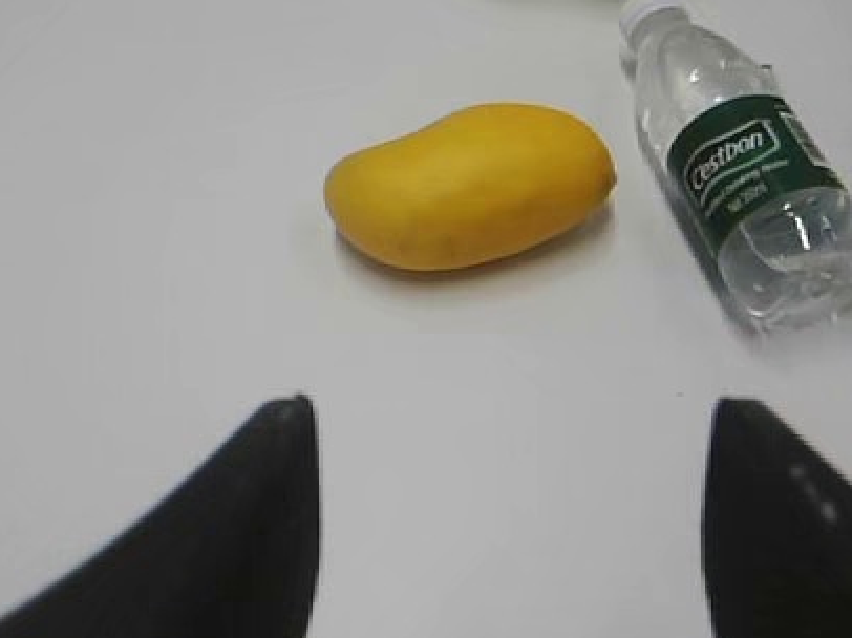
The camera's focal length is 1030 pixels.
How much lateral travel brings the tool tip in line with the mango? 1.0 centimetres left.
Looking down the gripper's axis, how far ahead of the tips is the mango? 27.8 centimetres.
